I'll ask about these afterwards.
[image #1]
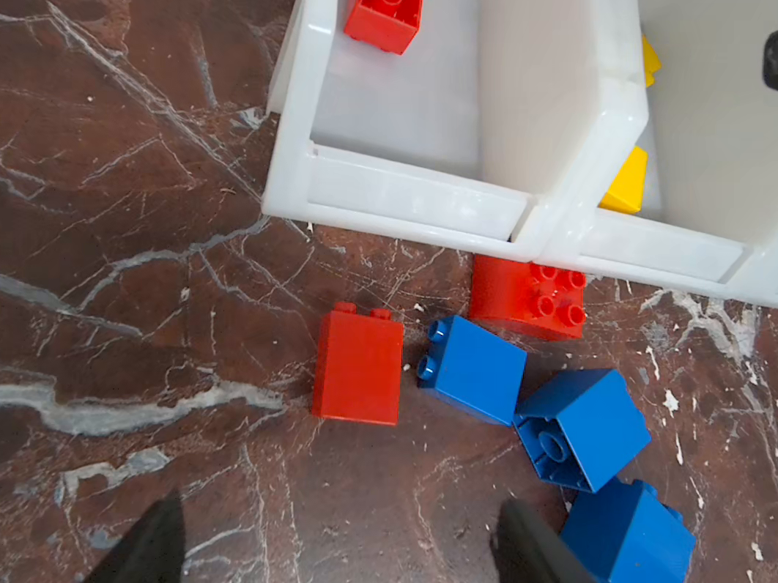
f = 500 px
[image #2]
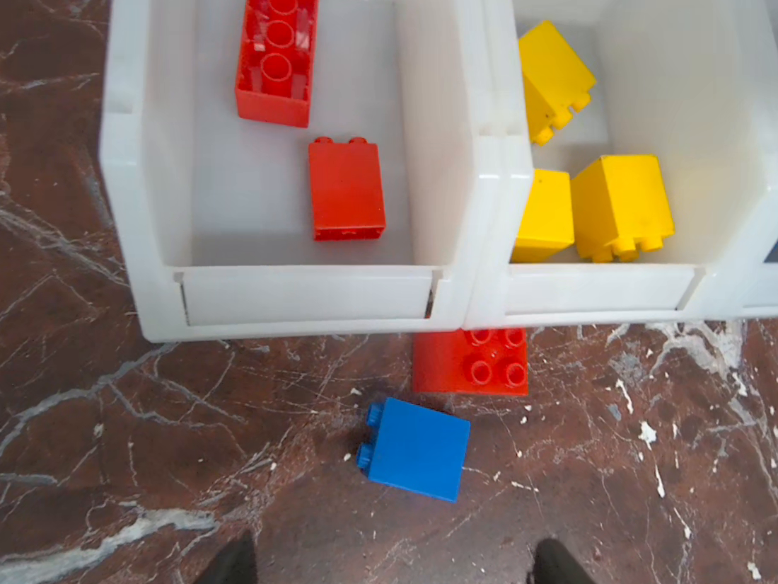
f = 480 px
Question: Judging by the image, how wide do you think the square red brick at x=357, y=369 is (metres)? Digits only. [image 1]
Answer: 0.035

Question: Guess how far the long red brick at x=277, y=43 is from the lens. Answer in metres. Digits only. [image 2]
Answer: 0.220

